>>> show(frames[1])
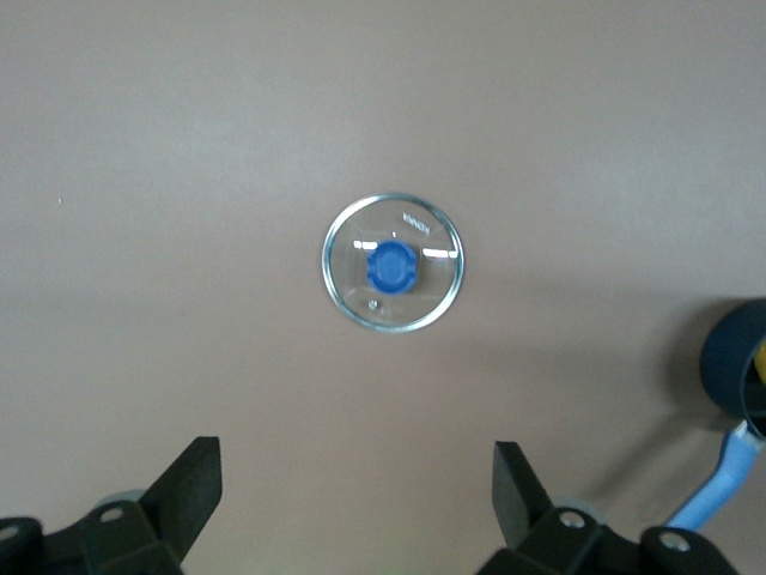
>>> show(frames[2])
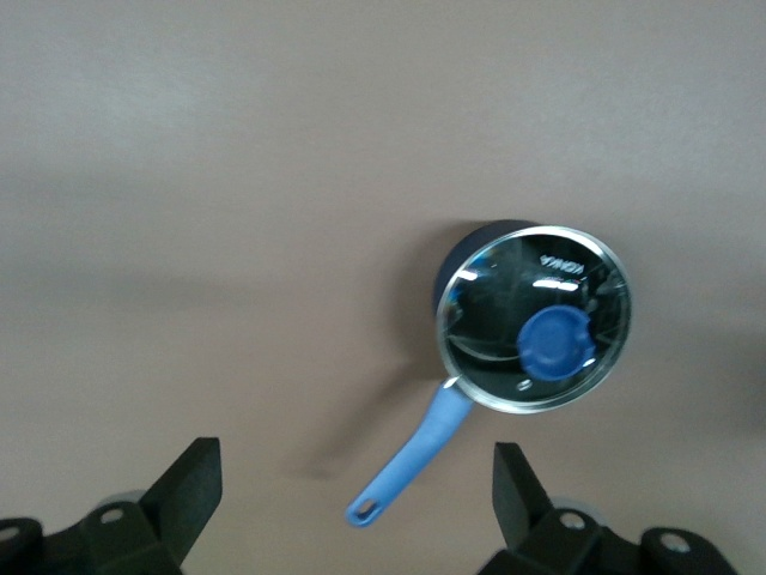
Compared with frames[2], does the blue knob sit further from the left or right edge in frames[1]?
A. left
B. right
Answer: B
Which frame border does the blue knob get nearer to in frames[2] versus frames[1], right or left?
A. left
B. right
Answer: B
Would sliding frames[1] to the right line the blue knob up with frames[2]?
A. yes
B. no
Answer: A
